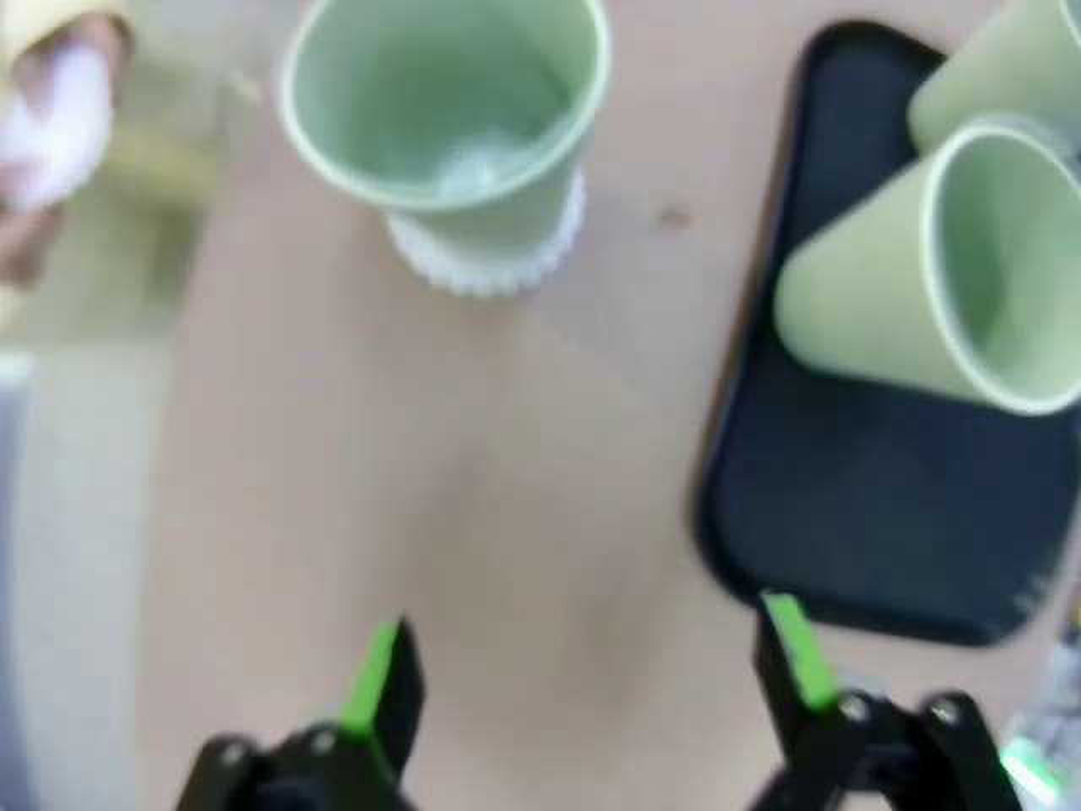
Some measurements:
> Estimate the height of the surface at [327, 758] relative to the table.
8.5 inches
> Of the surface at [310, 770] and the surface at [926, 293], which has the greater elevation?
the surface at [310, 770]
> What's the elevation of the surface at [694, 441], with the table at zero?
0.0 inches
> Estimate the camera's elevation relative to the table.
11.8 inches
